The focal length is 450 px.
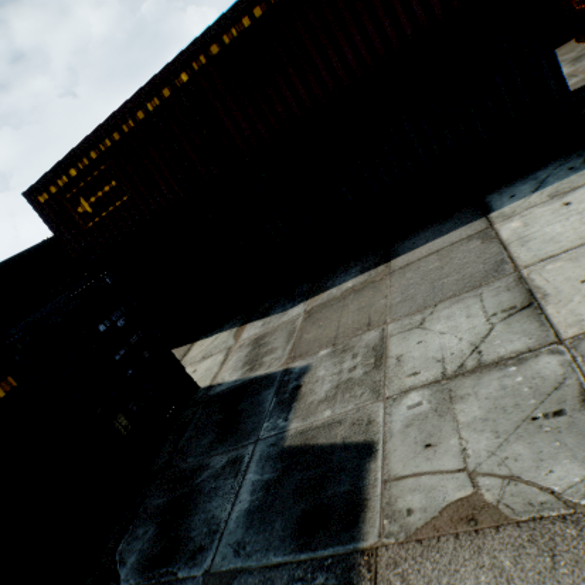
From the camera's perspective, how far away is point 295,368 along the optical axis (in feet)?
25.1

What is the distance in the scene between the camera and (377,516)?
4.10m

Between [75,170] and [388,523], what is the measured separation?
11766 mm

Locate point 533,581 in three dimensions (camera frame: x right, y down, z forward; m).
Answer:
(1.57, 1.90, 2.99)

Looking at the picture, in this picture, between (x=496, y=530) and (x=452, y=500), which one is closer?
(x=496, y=530)

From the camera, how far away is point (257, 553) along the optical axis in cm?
447

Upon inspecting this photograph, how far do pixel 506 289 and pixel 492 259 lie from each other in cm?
108

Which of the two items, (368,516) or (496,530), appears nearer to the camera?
(496,530)

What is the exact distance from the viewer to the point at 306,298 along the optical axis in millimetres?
10544

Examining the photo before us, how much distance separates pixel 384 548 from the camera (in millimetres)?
3768

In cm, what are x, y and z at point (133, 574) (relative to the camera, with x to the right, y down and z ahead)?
(-192, 340, 520)

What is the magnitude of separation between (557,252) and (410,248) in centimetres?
346

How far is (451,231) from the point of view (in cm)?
916

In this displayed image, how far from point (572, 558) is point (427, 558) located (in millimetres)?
987

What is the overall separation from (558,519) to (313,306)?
680 centimetres

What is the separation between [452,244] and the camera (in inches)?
337

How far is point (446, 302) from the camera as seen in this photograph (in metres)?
6.82

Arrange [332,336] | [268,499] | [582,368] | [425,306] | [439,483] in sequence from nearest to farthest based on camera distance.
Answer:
[439,483] < [582,368] < [268,499] < [425,306] < [332,336]

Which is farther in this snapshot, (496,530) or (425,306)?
(425,306)

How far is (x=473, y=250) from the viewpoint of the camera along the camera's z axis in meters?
7.87

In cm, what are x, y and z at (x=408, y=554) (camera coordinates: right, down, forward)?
(92, 211, 361)

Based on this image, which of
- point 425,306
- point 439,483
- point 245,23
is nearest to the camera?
point 439,483

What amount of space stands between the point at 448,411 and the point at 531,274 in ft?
8.45
